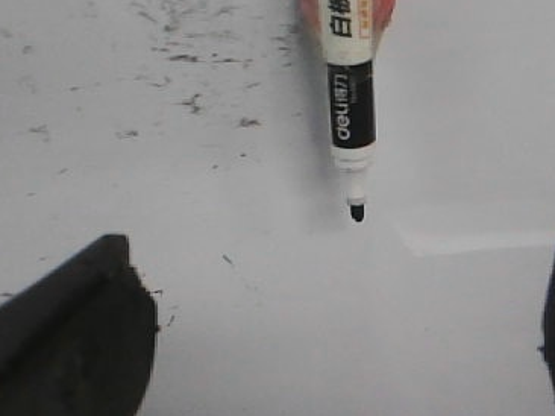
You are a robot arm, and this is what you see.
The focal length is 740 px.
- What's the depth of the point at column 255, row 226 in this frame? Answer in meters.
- About 0.277 meters.
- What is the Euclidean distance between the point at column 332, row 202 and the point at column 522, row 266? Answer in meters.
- About 0.080 meters.
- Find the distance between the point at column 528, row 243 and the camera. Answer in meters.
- About 0.280 meters.
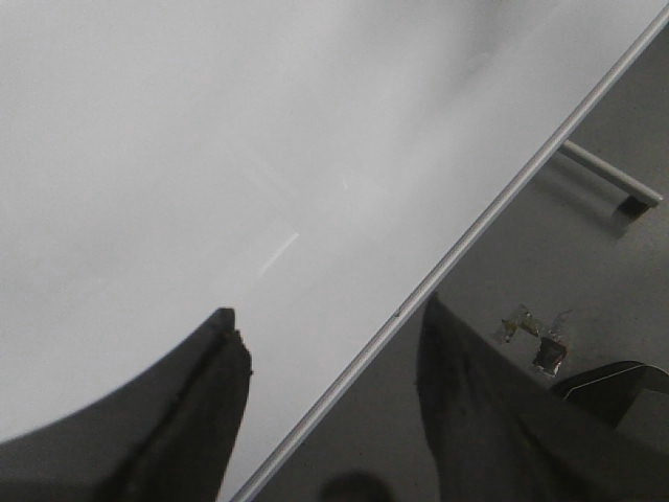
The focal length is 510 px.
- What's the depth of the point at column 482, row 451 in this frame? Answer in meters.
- About 0.086 meters.
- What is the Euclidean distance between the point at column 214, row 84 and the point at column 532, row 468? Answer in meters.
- About 0.283 meters.
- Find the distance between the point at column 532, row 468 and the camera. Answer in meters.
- About 0.069 meters.
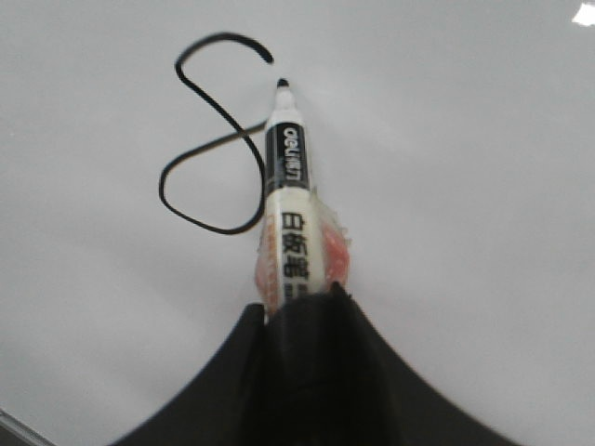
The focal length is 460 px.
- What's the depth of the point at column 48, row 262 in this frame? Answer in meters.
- About 0.251 meters.
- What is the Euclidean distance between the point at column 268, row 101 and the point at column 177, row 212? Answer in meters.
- About 0.071 meters.
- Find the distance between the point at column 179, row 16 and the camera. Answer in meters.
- About 0.191 meters.
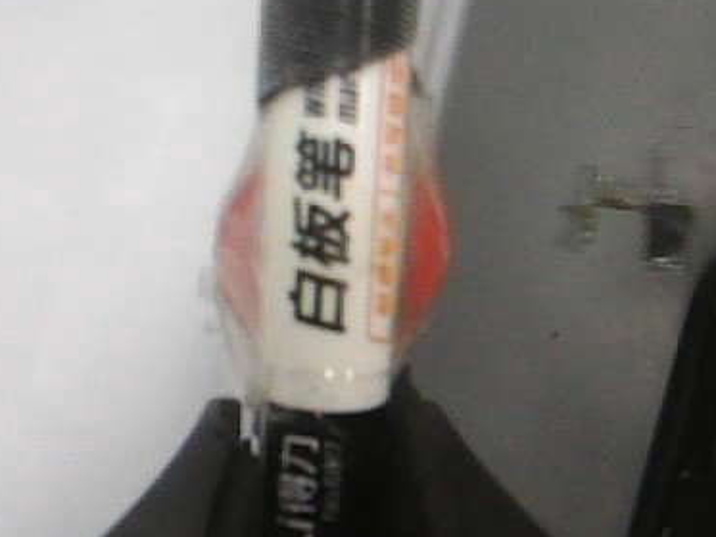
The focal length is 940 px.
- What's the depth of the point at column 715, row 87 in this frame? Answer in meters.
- About 1.048 meters.
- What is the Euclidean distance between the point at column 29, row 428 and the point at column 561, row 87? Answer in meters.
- About 0.890 meters.
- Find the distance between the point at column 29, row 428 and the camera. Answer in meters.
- About 0.292 meters.
